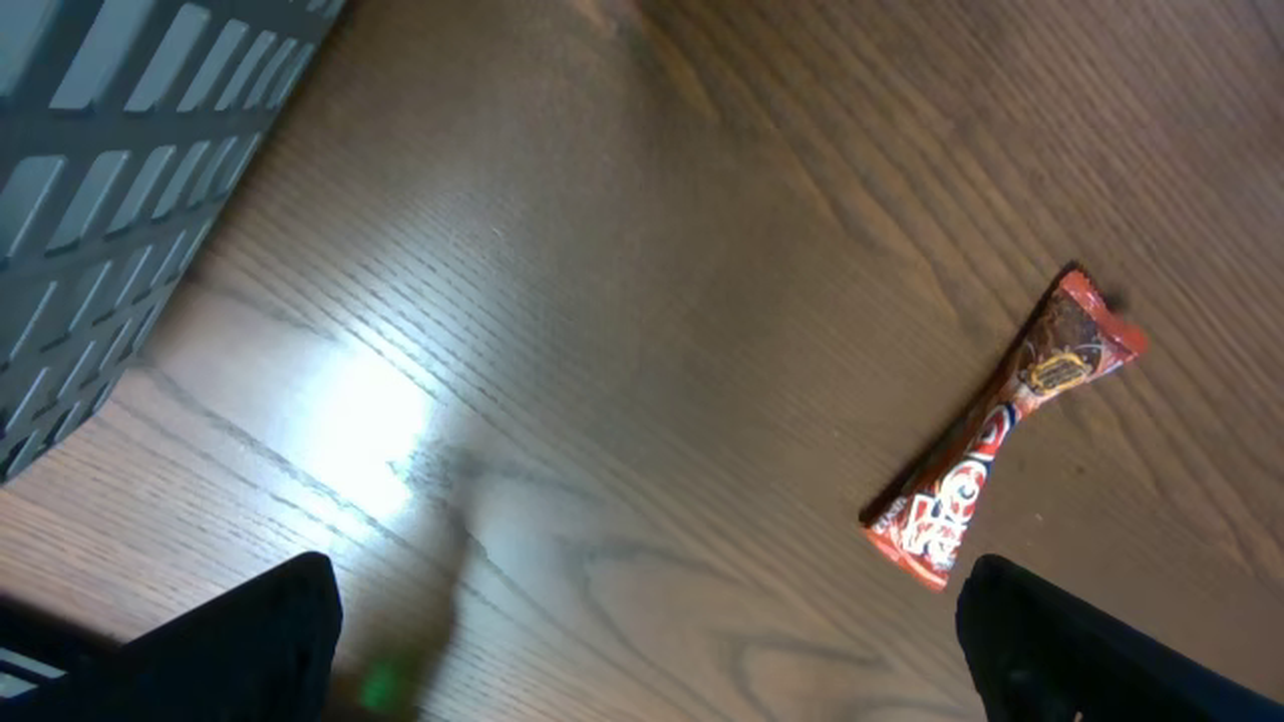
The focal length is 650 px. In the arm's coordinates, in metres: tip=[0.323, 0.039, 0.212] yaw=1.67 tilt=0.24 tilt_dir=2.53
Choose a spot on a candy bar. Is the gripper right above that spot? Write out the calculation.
Candy bar: at (998, 434)
Going straight down, the gripper lands at: (570, 305)
Gap right in the image: about 0.217 m
Gap up in the image: about -0.066 m
Image right, in the arm's axes = (cos(yaw), sin(yaw)) = (cos(1.67), sin(1.67)) = (-0.099, 0.995)
Image up, in the arm's axes = (-sin(yaw), cos(yaw)) = (-0.995, -0.099)
Move = gap right * image right + gap up * image up = 0.217 * (-0.099, 0.995) + (-0.066) * (-0.995, -0.099) = (0.044, 0.222) m
New position = tip + move = (0.323, 0.039) + (0.044, 0.222) = (0.367, 0.261) m
Length of the move = sqrt(0.044^2 + 0.222^2) = 0.226 m
Lined up (within 0.02 m)? 0.226 >= 0.02, so no
